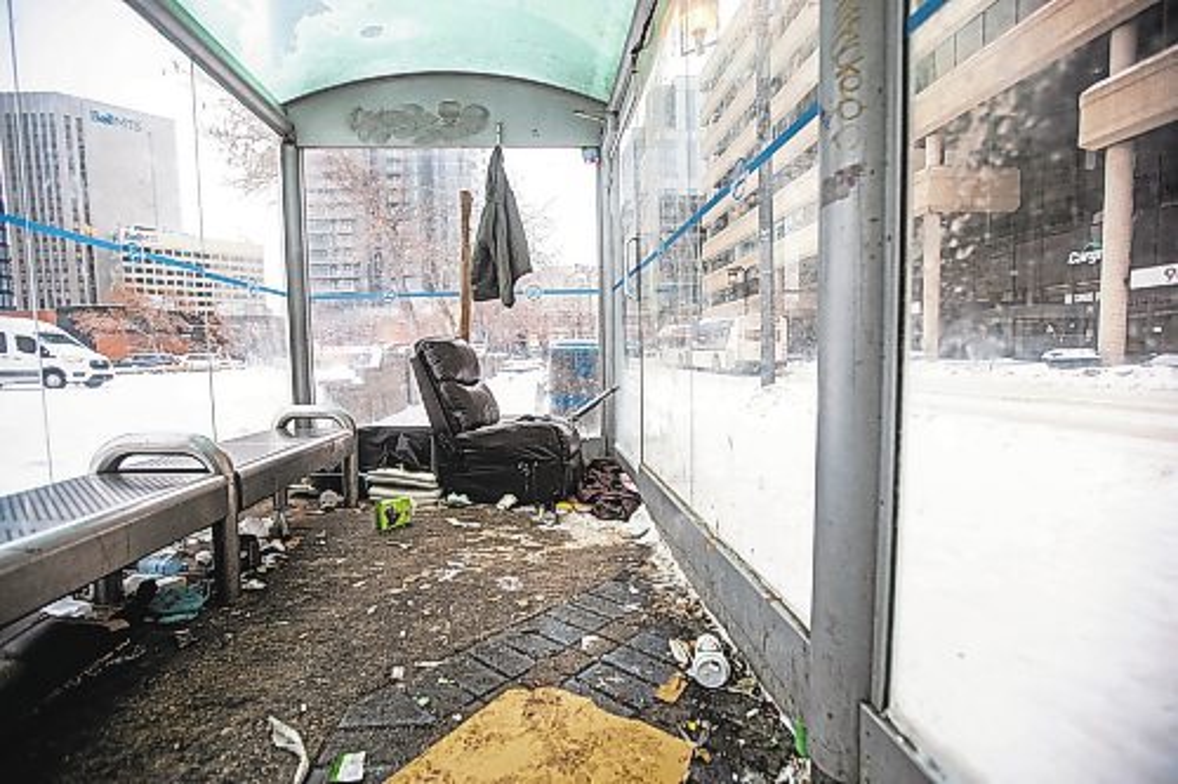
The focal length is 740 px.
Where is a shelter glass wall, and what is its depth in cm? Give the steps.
Pixel: (420, 278)
Edge pixels: (307, 246), (597, 311)
Span in pixels = sqrt((597 - 307)**2 + (311 - 246)**2) = 297 px
True span ~ 189.2 cm
Distance = focal length * true span / span in pixels = 740 * 189.2 / 297 = 471.4 cm
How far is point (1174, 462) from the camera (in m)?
0.944
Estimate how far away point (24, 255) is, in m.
2.425
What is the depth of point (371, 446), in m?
4.438
